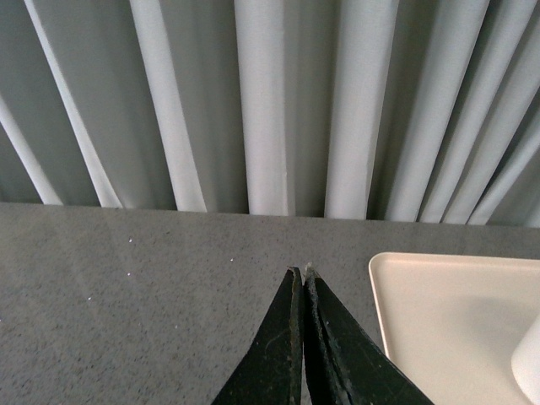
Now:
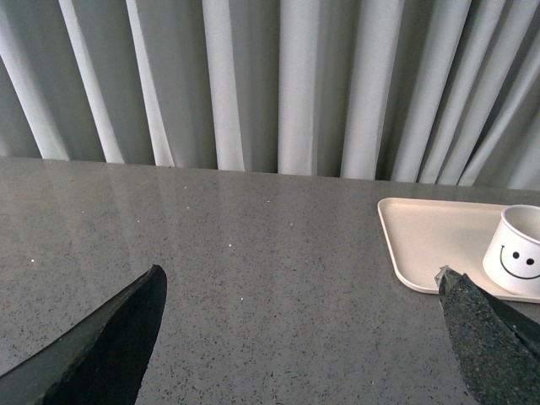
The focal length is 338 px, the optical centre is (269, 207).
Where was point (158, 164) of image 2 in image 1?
[103, 206]
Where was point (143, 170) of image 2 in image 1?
[83, 214]
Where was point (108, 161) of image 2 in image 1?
[44, 202]
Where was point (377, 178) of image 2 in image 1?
[369, 217]
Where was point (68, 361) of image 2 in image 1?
on the gripper
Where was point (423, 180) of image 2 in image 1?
[425, 219]
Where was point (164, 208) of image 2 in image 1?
[98, 276]
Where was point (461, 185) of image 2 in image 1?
[471, 223]
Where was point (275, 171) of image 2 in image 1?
[246, 211]
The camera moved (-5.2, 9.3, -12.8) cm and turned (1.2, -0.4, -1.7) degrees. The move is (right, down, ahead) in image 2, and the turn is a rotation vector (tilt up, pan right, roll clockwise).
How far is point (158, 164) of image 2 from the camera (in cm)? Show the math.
Match in image 1: (103, 206)
Lens distortion: small
Without the rotation = (103, 206) rotated by (-1.2, 0.4, 1.7) degrees = (106, 208)
Shift in x = 106 - 158 = -52 px
Pixels from centre = 106 - 269 = -163 px
Depth = (focal length × move right - pixels from centre × move ahead) / shift = (338 × (-5.2) - (-163) × (-12.8)) / (-52) = (-1757.6 - 2086.4) / (-52) = -3844 / (-52) = 73.9 cm
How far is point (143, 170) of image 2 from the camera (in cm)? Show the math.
Match in image 1: (83, 214)
Lens distortion: small
Without the rotation = (83, 214) rotated by (-1.2, 0.4, 1.7) degrees = (86, 216)
Shift in x = 86 - 143 = -57 px
Pixels from centre = 86 - 269 = -183 px
Depth = (focal length × move right - pixels from centre × move ahead) / shift = (338 × (-5.2) - (-183) × (-12.8)) / (-57) = (-1757.6 - 2342.4) / (-57) = -4100 / (-57) = 71.9 cm
